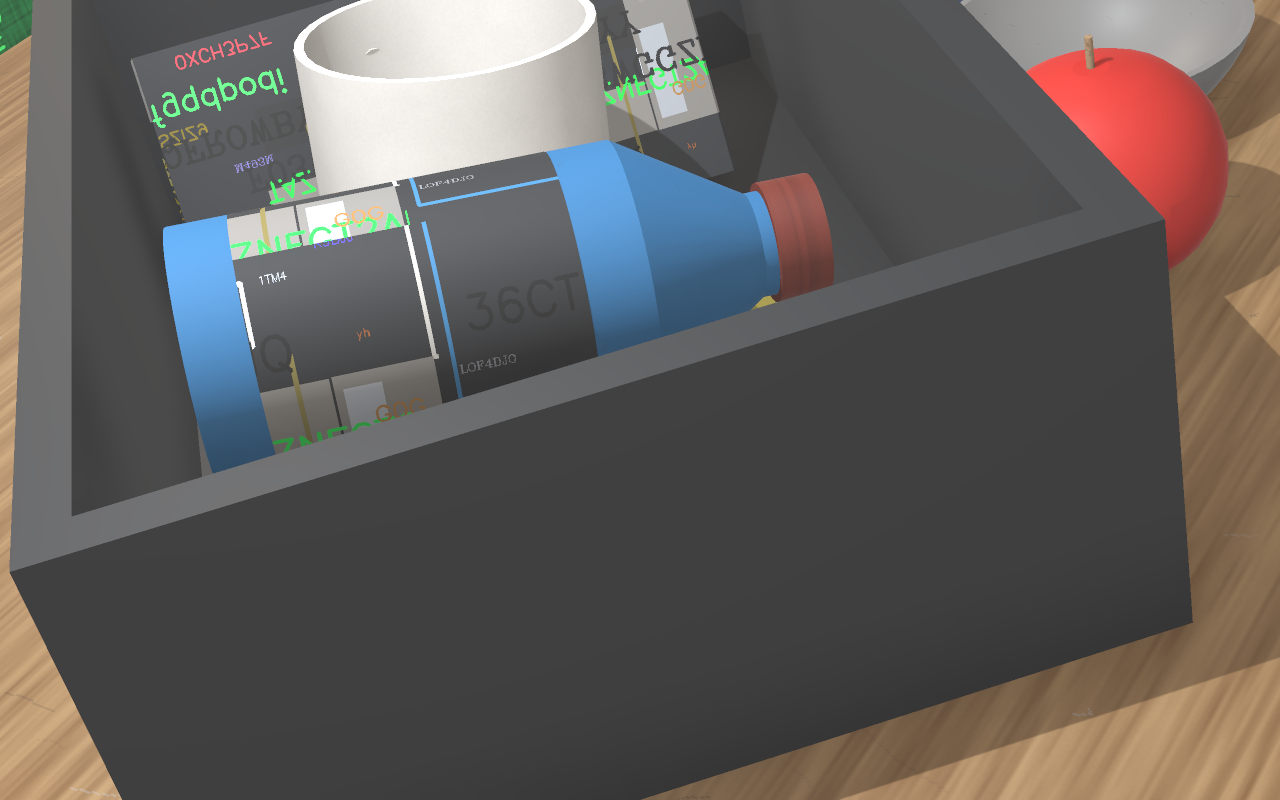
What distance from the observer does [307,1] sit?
771 millimetres

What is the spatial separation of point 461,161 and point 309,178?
0.422 feet

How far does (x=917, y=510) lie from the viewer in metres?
0.49

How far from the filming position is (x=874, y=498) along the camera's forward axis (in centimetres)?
48.1

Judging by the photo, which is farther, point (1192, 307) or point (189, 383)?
point (1192, 307)

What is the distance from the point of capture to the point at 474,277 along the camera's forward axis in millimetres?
474

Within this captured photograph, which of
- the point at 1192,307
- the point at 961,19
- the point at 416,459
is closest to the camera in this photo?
the point at 416,459

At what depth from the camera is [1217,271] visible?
2.125 feet

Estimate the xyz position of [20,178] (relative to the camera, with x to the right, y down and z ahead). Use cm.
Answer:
(-26.1, -9.3, 87.9)

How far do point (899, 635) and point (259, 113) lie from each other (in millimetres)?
313

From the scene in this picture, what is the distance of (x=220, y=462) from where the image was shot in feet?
1.57

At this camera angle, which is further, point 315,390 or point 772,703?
point 772,703

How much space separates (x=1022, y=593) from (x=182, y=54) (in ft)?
1.15

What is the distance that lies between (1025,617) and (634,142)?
0.27 m

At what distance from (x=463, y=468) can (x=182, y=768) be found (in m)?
0.10

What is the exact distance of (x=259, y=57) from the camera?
27.49 inches

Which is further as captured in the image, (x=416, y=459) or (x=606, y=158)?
(x=606, y=158)

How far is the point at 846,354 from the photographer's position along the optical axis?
0.46 m

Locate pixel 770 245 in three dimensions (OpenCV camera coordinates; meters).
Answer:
(0.031, -0.037, 0.502)

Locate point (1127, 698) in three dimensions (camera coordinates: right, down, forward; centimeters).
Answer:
(11.9, 7.3, 51.0)

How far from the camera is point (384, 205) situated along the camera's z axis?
0.48m

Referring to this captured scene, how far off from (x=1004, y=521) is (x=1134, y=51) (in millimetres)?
205

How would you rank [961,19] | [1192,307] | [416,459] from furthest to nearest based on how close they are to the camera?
[1192,307]
[961,19]
[416,459]
